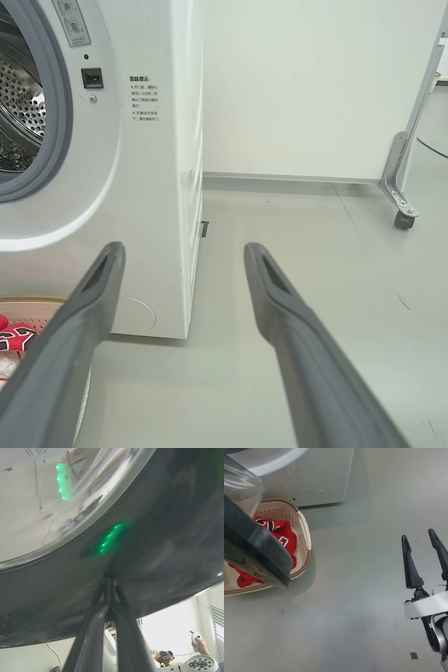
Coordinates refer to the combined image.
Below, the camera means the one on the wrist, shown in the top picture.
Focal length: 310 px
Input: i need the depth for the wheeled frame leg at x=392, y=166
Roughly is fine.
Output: 1.01 metres.
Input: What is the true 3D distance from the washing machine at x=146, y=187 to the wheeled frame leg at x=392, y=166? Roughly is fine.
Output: 0.88 metres.
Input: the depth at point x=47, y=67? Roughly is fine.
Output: 0.31 metres.
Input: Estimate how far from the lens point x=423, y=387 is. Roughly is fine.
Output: 0.52 metres.
